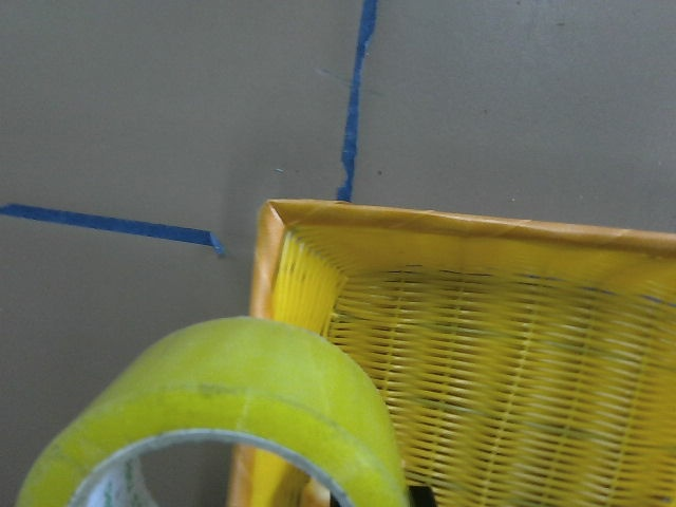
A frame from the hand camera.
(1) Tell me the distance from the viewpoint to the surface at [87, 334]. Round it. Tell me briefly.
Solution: The range from the camera to the surface at [87, 334] is 36 centimetres.
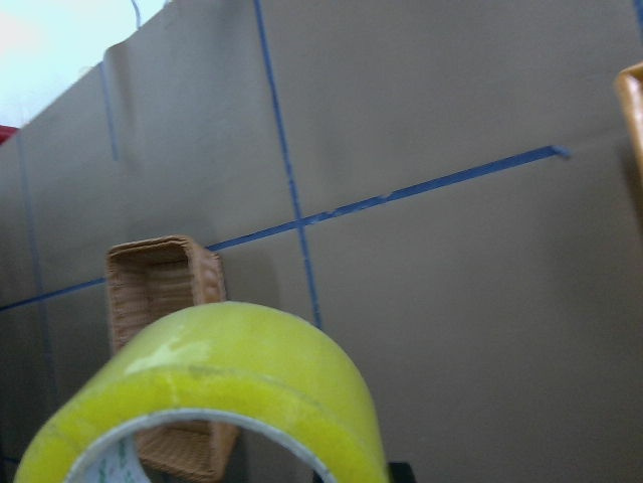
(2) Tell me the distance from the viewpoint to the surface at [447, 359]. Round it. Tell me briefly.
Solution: The range from the camera to the surface at [447, 359] is 49 centimetres.
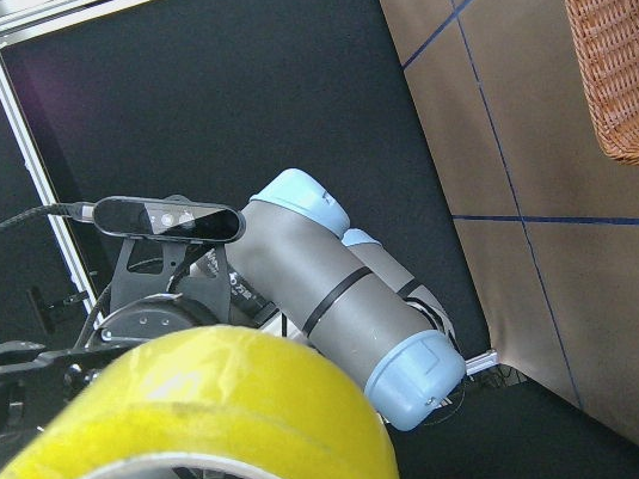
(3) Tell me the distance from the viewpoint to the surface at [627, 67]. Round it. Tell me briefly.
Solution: The range from the camera to the surface at [627, 67] is 59 centimetres.
